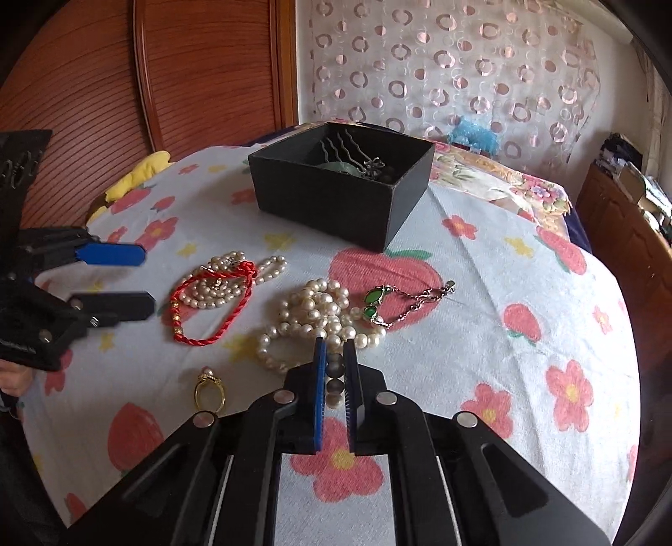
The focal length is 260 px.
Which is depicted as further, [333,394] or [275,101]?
[275,101]

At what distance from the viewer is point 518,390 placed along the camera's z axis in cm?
11.5

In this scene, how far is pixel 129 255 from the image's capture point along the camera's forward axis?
0.153 meters

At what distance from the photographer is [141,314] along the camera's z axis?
117mm

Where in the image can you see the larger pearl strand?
(313, 317)

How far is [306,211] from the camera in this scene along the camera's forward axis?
0.201m

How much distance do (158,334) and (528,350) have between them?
0.813 ft

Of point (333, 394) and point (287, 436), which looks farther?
point (333, 394)

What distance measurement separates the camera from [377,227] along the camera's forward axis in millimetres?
175

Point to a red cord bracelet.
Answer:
(210, 311)

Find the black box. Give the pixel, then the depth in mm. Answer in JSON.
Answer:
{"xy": [336, 202], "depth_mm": 178}

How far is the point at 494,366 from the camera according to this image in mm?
128

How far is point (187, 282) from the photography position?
0.550 ft

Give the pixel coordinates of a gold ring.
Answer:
(209,389)

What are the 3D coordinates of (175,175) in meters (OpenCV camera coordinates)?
(-0.246, -0.165, 0.319)

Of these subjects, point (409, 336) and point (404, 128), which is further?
point (404, 128)

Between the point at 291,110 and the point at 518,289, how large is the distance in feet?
7.835

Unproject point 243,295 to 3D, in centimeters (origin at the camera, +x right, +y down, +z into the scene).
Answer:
(-6.1, 0.8, 16.5)

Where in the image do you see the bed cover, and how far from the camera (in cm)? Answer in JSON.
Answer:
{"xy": [483, 294], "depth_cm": 16.4}

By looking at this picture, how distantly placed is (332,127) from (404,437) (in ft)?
0.978

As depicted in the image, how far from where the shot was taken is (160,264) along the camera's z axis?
7.37 inches

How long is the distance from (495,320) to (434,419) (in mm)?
112
